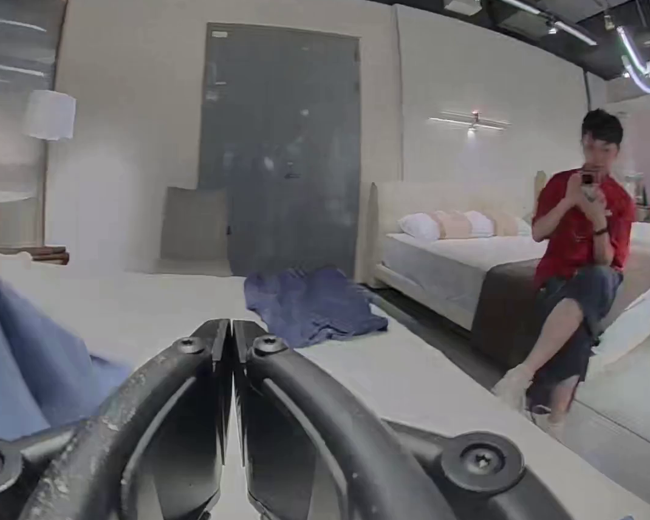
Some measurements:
Relative to the camera, is point [239, 159] nearer than point [437, 398]? Answer in JSON.
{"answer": false}
Which is further off, point [322, 236] or point [107, 256]? Answer in JSON.
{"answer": "point [322, 236]"}
How far back from the lens is point [461, 220]? Give it in metres. Answer in JSON.
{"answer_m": 2.84}
If I'm looking through this camera, how far away is point [6, 242]? Give it in metres. Answer in JSON.
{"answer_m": 1.68}
Give me the range from the camera to point [220, 152]. Give it in metres. Answer in JSON.
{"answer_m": 2.64}
Can you measure point [6, 242] to point [239, 159]? Give it in metres. Answer in JSON.
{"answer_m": 1.96}
Work out how far point [437, 398] is from point [322, 236]. Give it in metres. Answer in JSON.
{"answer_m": 2.55}
